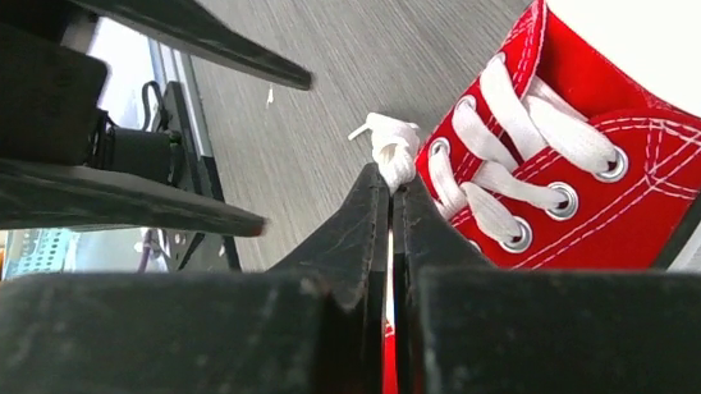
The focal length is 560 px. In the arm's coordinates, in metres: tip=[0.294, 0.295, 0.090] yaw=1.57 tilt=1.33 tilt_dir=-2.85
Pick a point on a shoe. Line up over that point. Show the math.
Shoe: pixel (613, 154)
Spot straight below the gripper: (457, 190)
Offset right in the picture ≈ 0.046 m
Offset up in the picture ≈ 0.003 m
Picture right, in the arm's axes = (cos(yaw), sin(yaw)) = (cos(1.57), sin(1.57)) = (0.001, 1.000)
Picture up, in the arm's axes = (-sin(yaw), cos(yaw)) = (-1.000, 0.001)
Move = offset right × picture right + offset up × picture up = 0.046 × (0.001, 1.000) + 0.003 × (-1.000, 0.001) = (-0.003, 0.046) m
New position = tip + move = (0.294, 0.295) + (-0.003, 0.046) = (0.291, 0.341) m
Length of the move = √((-0.003)² + 0.046²) = 0.046 m
Lined up before the move (within 0.02 m)? 0.046 ≥ 0.02, so no
